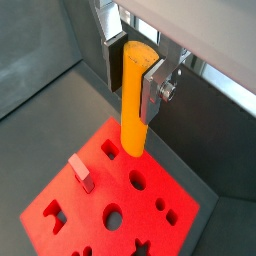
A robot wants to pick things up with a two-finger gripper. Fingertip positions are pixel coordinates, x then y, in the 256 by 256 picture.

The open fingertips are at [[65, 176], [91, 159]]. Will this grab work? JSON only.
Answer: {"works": true}

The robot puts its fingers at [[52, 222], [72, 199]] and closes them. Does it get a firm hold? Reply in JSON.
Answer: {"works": false, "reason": "misses"}

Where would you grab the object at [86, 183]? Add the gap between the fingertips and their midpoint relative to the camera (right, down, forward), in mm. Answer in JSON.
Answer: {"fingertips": [[74, 185], [90, 166]], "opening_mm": 39, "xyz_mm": [-77, 65, 285]}

